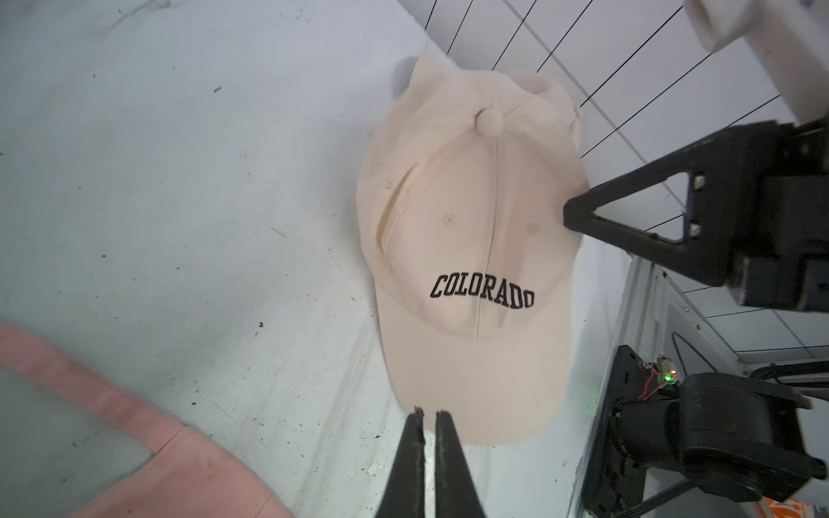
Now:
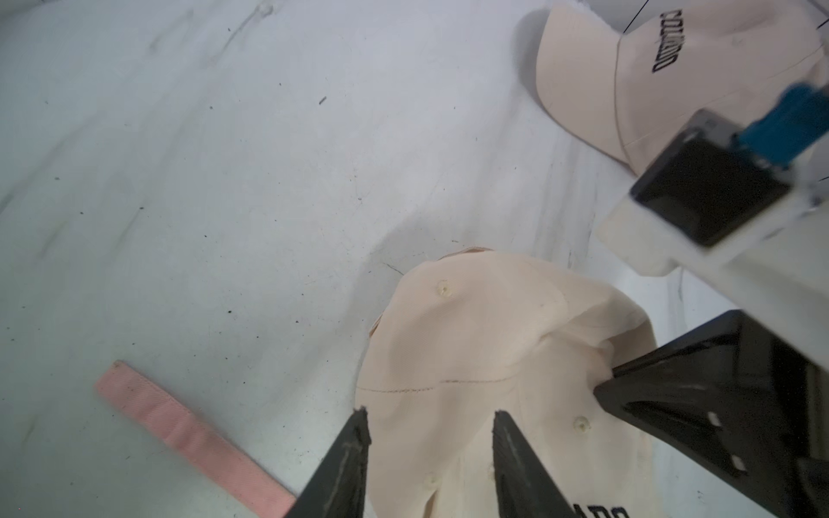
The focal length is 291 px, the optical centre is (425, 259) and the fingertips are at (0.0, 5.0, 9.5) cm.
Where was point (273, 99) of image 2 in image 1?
[166, 80]
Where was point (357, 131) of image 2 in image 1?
[250, 119]
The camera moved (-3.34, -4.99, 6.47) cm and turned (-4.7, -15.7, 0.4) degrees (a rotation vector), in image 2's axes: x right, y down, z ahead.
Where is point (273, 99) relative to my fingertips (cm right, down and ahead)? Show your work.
Match in image 1: (166, 80)
Lens distortion: small, but non-square pixels can throw off triangulation
Depth: about 22.3 cm
Right of the camera: about -11.7 cm
Down from the camera: about -11.5 cm
From the fingertips = (right, down, depth) - fingertips = (-11.7, -11.5, 22.3) - (0.0, 5.0, 9.5) = (-11.7, -16.5, 12.8) cm
Would closing now pinch that exact spot? no
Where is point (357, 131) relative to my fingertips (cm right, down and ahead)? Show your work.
Match in image 1: (250, 119)
Lens distortion: small, but non-square pixels can throw off triangulation
Depth: about 23.0 cm
Right of the camera: about -5.4 cm
Down from the camera: about -9.5 cm
From the fingertips = (right, down, depth) - fingertips = (-5.4, -9.5, 23.0) - (0.0, 5.0, 9.5) = (-5.4, -14.5, 13.5) cm
Would closing now pinch that exact spot? no
